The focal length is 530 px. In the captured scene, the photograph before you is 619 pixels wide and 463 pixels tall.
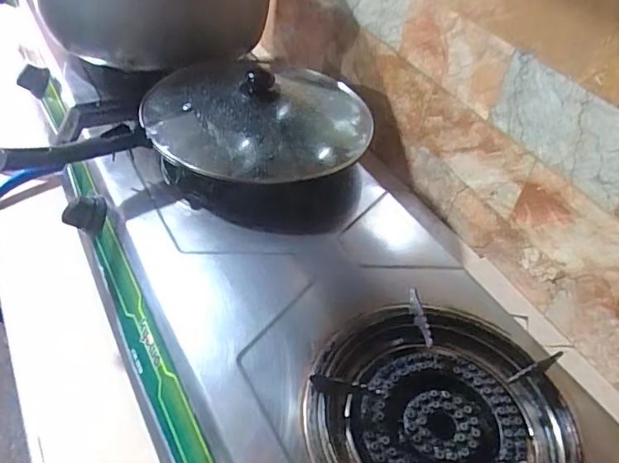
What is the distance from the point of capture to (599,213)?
0.578 meters

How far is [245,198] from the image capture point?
2.089 ft

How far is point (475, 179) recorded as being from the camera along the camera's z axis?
729 mm

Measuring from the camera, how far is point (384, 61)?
82.6 cm

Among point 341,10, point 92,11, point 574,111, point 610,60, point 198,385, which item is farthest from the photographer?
point 341,10

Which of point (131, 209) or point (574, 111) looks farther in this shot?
point (131, 209)

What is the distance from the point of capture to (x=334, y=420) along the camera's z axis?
472 millimetres

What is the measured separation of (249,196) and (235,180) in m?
0.032

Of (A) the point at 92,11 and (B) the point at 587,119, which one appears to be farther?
(A) the point at 92,11

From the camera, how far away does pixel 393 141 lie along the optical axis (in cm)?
86.7

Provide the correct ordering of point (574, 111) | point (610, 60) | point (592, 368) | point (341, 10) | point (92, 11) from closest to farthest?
point (610, 60) → point (574, 111) → point (592, 368) → point (92, 11) → point (341, 10)

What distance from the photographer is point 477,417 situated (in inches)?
18.75

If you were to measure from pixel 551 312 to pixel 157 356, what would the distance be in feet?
1.605

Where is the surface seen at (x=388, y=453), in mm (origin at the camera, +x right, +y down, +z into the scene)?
(67, 189, 447)

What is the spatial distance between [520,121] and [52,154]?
0.537 metres

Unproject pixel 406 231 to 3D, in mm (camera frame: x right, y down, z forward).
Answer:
(127, 1, 690)

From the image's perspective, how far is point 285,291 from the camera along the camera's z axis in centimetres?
54.6

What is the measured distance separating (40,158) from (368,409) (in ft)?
1.373

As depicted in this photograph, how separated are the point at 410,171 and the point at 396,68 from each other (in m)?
0.164

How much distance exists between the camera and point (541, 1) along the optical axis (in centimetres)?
56.5

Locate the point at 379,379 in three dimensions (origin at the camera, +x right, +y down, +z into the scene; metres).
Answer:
(0.066, 0.140, 0.496)

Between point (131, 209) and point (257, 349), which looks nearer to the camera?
point (257, 349)

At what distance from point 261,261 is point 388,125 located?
405mm
